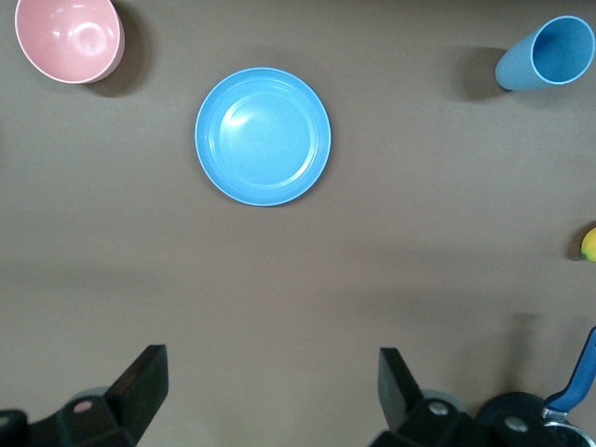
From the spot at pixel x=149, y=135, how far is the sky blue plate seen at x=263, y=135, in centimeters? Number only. 17.4
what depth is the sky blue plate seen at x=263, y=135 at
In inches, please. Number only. 21.4
